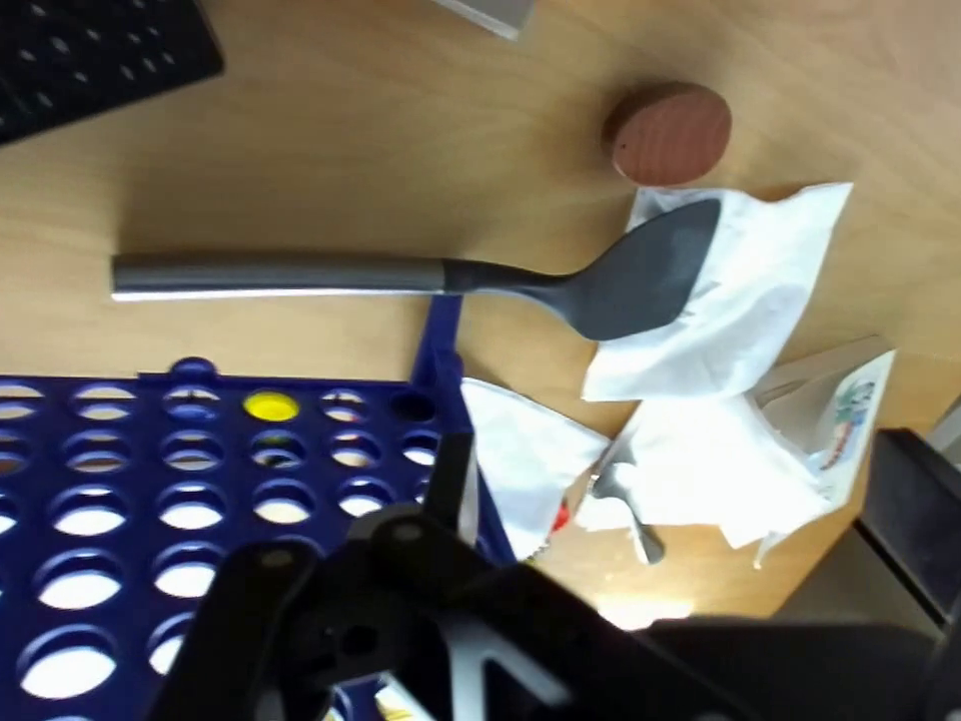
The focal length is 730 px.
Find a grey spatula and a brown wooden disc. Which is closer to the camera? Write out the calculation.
Grey spatula: pixel (620, 298), depth ≈ 44.3 cm
Brown wooden disc: pixel (665, 138), depth ≈ 38.7 cm
Comparison: 38.7 < 44.3
Closer to the camera: brown wooden disc
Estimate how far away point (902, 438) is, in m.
0.149
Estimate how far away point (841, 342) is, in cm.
58.8
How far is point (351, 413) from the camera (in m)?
0.379
